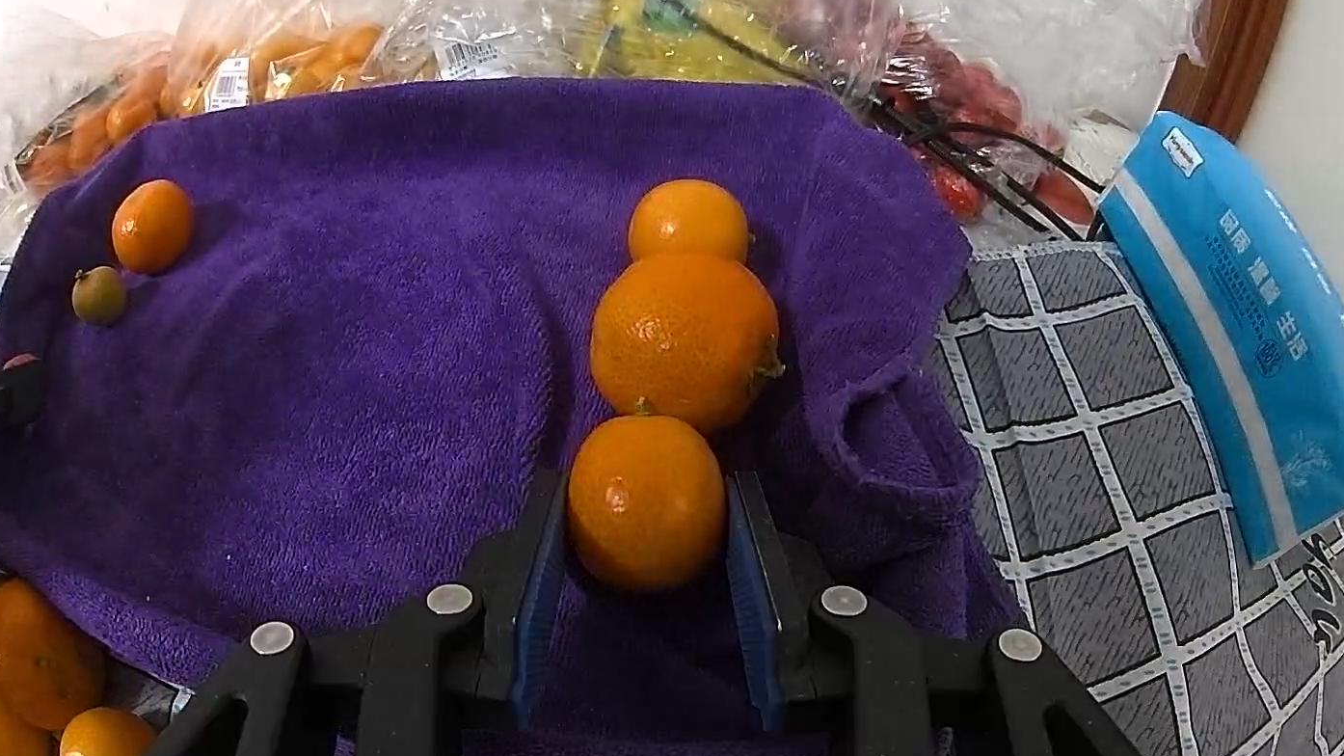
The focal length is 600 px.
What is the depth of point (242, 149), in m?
0.207
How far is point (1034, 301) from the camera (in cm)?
16.9
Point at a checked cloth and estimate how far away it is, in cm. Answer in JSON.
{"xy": [1118, 453], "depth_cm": 13.1}
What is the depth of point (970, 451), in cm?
9.0
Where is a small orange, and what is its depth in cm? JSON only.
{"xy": [646, 501], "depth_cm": 10.2}
